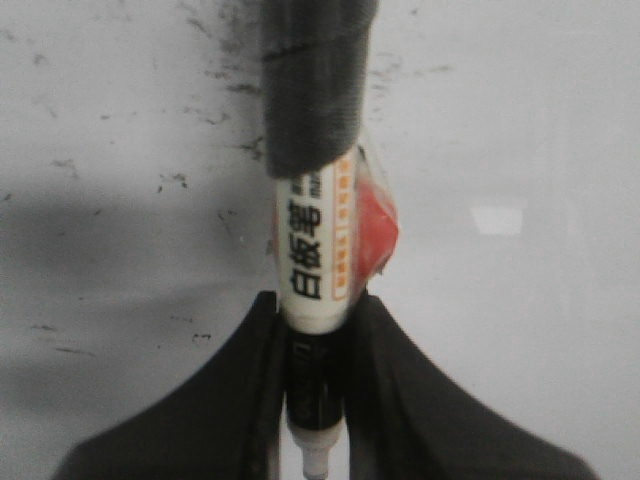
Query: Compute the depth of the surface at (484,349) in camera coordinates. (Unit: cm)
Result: 19.0 cm
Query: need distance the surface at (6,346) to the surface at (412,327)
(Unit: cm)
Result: 14.9 cm
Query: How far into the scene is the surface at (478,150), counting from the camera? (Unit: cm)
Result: 13.7 cm
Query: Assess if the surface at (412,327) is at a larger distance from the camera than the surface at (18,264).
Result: yes
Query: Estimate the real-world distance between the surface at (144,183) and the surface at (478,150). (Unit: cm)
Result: 9.3 cm
